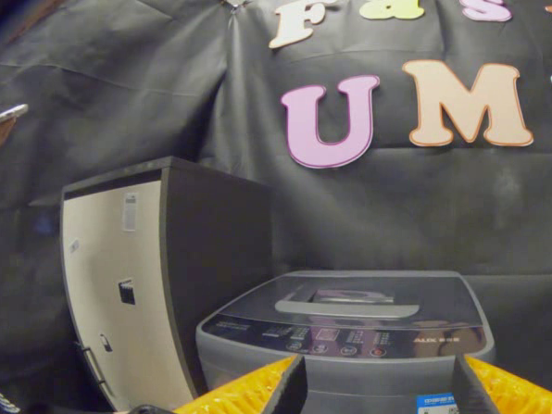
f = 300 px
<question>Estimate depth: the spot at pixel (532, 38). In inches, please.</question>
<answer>The camera is 21.8 inches from the spot at pixel (532, 38).</answer>
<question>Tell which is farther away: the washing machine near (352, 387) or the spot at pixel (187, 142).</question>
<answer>The spot at pixel (187, 142), it's more distant.</answer>
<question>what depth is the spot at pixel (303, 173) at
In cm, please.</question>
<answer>Roughly 84.4 centimeters.</answer>
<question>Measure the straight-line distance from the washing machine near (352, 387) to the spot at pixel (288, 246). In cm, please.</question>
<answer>61.9 centimeters or so.</answer>
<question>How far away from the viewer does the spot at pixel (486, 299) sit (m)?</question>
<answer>Its depth is about 0.573 meters.</answer>
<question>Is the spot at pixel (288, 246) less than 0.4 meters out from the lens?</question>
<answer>No.</answer>
